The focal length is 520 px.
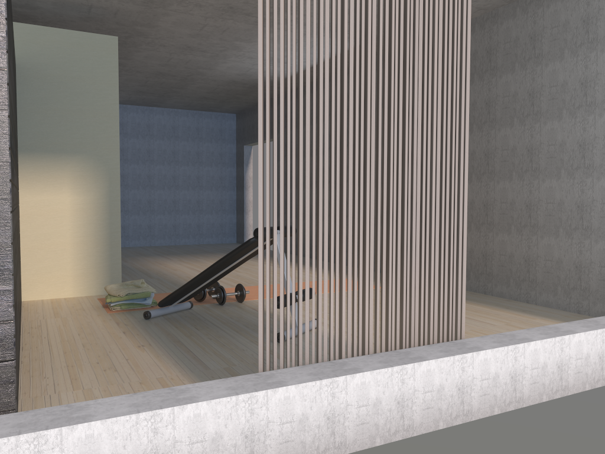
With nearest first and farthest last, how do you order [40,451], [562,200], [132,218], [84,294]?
[40,451]
[562,200]
[84,294]
[132,218]

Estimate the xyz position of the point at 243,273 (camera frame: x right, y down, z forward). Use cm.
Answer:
(-74, 59, 661)

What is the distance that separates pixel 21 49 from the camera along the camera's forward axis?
4715 millimetres

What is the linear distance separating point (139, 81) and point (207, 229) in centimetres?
375

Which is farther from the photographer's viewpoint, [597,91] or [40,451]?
[597,91]

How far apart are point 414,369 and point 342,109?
1.13 metres

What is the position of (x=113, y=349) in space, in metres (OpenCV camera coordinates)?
(-1.18, 0.76, 3.27)

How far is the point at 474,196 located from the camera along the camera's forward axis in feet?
17.4

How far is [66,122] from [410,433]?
13.9ft

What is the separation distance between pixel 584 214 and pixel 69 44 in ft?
15.7

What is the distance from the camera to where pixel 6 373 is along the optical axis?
83.2 inches

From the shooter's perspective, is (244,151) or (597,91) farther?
(244,151)

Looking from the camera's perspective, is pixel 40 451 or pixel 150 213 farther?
pixel 150 213

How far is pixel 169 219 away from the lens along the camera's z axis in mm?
10660

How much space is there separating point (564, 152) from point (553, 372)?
2467 millimetres

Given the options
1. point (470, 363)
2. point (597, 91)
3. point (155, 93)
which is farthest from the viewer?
point (155, 93)

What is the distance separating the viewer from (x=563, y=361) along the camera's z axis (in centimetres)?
263

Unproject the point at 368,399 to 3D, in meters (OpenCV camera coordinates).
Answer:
(0.26, 0.68, 2.07)

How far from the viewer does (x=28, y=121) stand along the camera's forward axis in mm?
4768

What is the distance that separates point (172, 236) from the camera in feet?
35.1

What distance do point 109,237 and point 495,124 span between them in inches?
154

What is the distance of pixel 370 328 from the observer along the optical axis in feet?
7.61

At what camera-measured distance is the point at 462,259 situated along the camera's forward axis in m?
2.57
